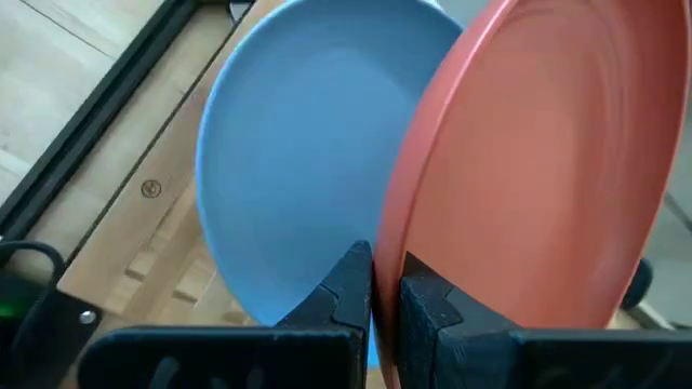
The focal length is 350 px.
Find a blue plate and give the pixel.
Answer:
(297, 172)

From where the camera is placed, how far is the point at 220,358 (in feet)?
0.12

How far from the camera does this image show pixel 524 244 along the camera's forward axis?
15.5cm

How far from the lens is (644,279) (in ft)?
1.98

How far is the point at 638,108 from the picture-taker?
0.17 m

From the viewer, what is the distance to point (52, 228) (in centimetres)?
28.2

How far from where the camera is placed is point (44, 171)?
0.907ft

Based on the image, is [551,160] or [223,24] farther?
[223,24]

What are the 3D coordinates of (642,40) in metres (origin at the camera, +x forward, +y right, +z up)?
(0.148, 0.126, 0.067)

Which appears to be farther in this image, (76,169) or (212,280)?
(76,169)

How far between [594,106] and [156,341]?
0.19m

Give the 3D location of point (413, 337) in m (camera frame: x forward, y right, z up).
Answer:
(0.071, 0.013, -0.029)

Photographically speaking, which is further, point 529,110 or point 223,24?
point 223,24

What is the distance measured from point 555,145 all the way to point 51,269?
0.36m

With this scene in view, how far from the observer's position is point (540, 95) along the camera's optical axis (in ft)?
0.44

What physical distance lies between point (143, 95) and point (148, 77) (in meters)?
0.02

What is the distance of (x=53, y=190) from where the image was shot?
0.28m

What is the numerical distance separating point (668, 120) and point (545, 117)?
0.253 feet
